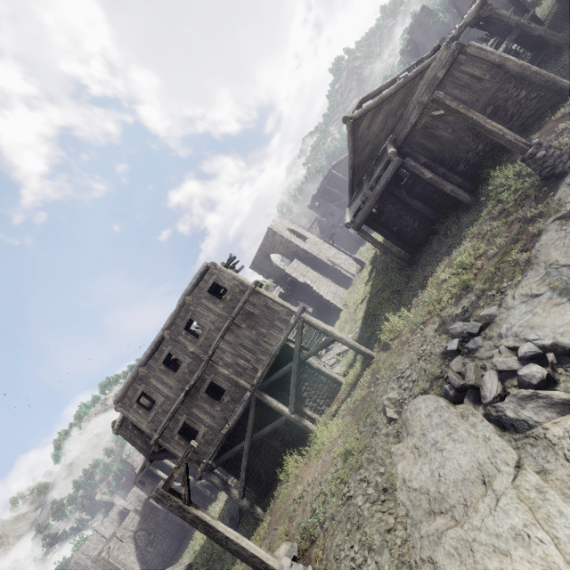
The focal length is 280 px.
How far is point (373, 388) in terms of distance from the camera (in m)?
12.6

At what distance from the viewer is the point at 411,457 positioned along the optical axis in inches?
311

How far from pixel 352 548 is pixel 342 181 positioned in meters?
45.2

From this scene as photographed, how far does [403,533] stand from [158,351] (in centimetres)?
1309

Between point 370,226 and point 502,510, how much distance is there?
16.2m

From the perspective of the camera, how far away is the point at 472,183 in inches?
605

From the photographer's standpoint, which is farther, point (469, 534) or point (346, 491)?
point (346, 491)

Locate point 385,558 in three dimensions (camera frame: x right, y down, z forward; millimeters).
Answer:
(2109, 5766, 6000)

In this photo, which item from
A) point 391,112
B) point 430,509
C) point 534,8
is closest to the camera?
point 430,509

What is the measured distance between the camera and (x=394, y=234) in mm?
18656

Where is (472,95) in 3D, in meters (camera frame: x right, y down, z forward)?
(9.03, -9.12, 13.73)

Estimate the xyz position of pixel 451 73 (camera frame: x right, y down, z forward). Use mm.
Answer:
(7993, -10124, 13641)

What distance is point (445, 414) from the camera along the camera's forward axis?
24.3 feet

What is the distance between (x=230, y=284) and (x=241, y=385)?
209 inches

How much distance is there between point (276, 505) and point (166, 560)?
1353 inches

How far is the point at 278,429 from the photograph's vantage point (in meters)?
16.5

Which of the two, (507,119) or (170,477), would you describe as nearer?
(170,477)

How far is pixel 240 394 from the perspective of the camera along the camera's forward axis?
48.4 feet

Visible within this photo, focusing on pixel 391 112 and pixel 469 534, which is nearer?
pixel 469 534

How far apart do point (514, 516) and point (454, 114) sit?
35.8ft

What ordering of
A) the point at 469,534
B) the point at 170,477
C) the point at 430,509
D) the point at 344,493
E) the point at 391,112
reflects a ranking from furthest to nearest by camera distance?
the point at 391,112 → the point at 344,493 → the point at 170,477 → the point at 430,509 → the point at 469,534

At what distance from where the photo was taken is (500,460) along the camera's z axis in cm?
534

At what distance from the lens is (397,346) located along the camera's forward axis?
42.2ft
